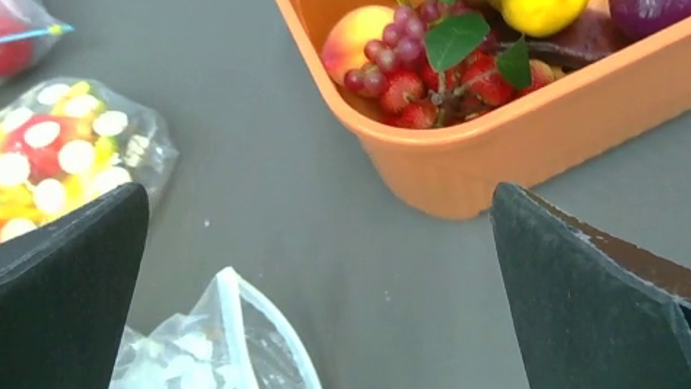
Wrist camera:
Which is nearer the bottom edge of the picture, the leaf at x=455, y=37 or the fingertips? the fingertips
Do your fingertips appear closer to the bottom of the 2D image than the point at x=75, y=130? yes
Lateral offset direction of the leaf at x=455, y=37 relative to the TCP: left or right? right
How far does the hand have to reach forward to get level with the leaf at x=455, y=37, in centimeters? 21.0 cm
